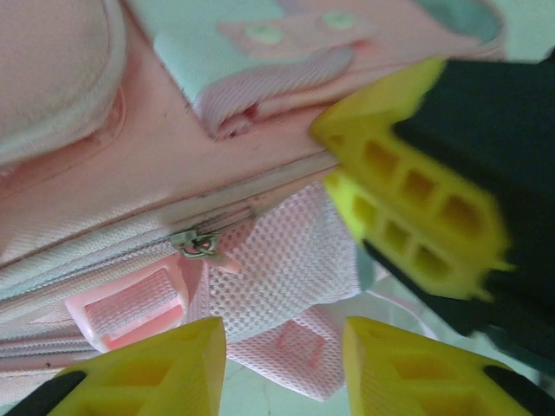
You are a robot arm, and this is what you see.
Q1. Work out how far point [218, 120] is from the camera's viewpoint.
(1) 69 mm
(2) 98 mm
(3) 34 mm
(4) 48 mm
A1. (2)

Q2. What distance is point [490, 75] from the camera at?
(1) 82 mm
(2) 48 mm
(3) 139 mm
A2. (1)

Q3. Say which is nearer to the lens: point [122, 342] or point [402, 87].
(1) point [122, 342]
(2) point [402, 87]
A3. (2)

